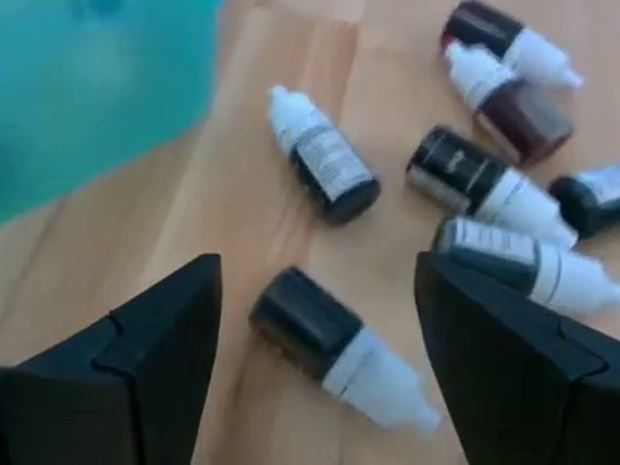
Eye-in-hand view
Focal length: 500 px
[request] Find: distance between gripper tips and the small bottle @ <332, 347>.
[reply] Around 0.7 in.
